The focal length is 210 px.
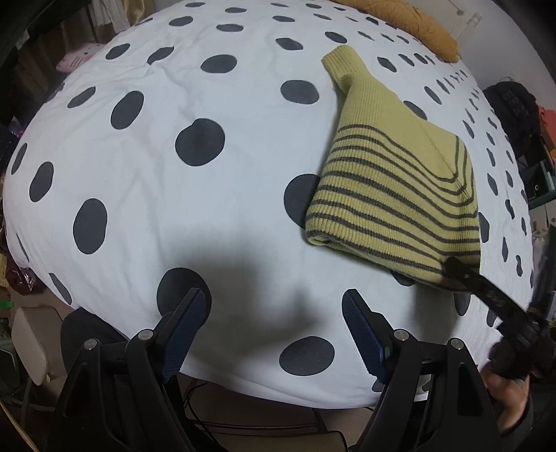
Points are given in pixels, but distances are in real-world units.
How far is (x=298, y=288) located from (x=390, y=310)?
125 millimetres

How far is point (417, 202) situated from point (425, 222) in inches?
1.10

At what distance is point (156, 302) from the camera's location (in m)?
0.184

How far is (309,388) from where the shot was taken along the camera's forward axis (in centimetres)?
20.9

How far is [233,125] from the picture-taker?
0.224 m

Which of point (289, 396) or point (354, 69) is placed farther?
point (354, 69)

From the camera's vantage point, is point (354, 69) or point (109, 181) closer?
point (109, 181)

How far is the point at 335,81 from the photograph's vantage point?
28.4 centimetres

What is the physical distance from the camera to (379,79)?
1.075 feet

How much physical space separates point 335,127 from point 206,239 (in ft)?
0.711

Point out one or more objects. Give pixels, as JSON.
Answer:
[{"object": "orange-brown cushion", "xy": [417, 24]}, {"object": "pink plush toy", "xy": [74, 59]}, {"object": "dark bag", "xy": [515, 111]}]

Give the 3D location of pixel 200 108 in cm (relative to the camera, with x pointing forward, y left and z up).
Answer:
(22.1, 9.3, 15.5)

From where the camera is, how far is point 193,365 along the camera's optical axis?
19.5cm

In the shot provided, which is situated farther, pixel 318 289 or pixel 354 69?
pixel 354 69

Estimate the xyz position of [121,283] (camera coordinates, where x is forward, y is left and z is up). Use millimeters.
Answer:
(174, 158, -52)

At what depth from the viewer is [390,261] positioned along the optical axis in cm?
20.5

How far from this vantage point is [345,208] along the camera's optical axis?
0.680 ft

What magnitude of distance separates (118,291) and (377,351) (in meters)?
0.232
